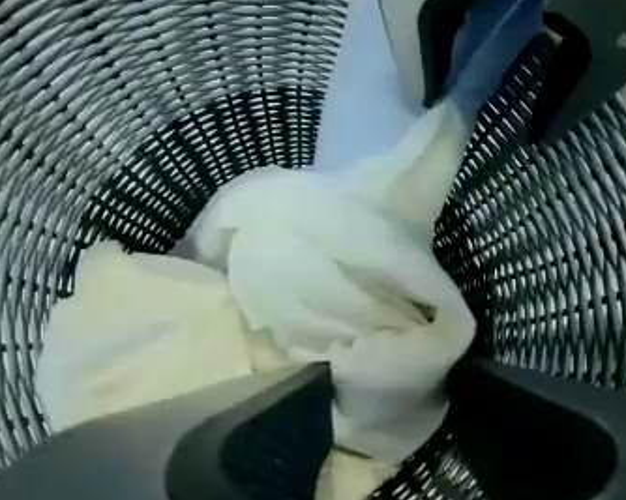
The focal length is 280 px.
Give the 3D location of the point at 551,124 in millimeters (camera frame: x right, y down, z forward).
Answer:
(117, -63, 100)

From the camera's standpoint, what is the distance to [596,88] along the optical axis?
6.9 cm

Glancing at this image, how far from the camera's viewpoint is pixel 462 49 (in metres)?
0.107

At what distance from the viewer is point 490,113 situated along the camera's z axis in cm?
16.0

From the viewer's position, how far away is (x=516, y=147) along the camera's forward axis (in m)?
0.148

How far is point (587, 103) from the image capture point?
0.077 m

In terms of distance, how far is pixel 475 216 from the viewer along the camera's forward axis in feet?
0.672

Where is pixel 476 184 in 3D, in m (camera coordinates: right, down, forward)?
(0.128, -0.052, 0.194)

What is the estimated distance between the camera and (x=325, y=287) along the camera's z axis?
4.13 inches

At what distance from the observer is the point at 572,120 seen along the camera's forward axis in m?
0.090

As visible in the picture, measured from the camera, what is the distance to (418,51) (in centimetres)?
10.3
